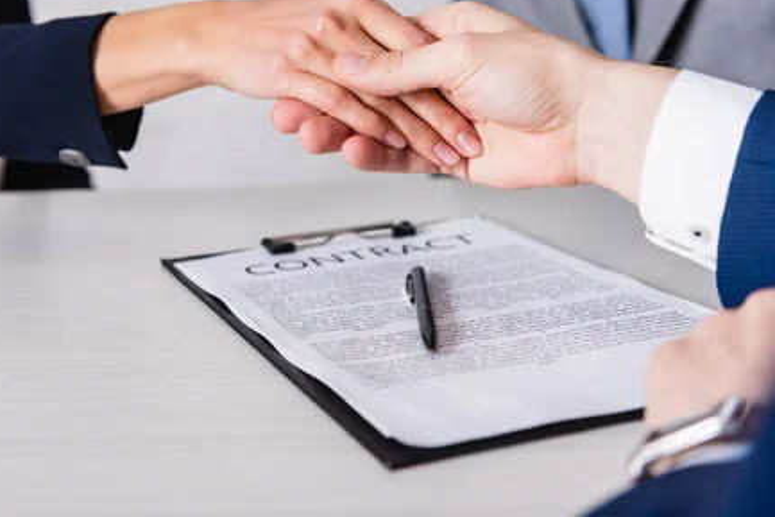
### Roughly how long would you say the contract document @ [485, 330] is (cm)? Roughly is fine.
31 centimeters

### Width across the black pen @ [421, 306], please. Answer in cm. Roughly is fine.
1 centimeter

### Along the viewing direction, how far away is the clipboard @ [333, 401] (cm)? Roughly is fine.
95 centimeters

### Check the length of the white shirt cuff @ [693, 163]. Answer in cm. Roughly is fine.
11 centimeters

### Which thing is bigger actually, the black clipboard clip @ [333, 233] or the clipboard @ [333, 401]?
The clipboard

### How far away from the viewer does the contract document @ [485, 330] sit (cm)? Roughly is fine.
104 centimeters

